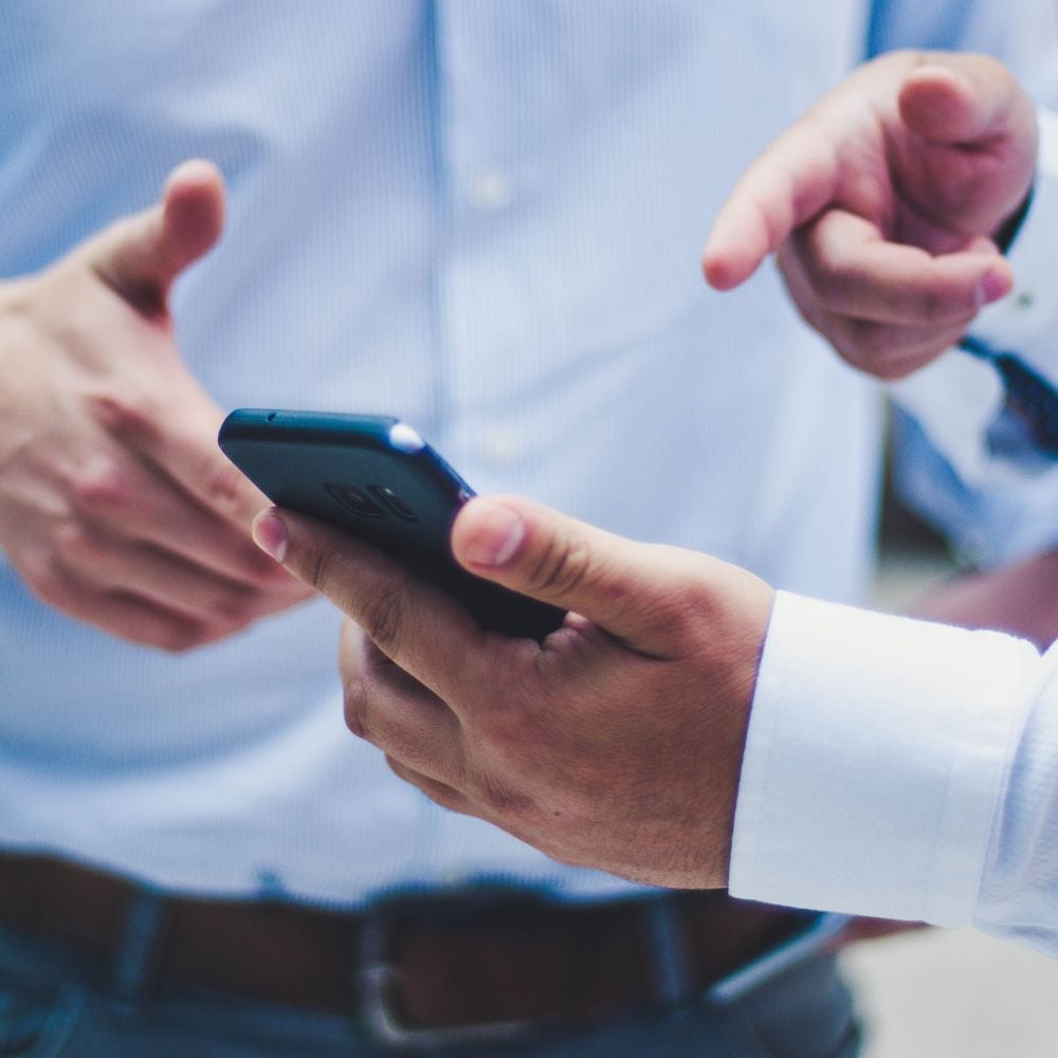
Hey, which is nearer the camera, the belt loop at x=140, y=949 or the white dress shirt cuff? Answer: It looks like the white dress shirt cuff is nearer.
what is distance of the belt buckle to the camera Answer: Around 615 millimeters.
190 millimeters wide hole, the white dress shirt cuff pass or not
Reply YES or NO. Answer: YES
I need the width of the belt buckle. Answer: About 58 millimeters.
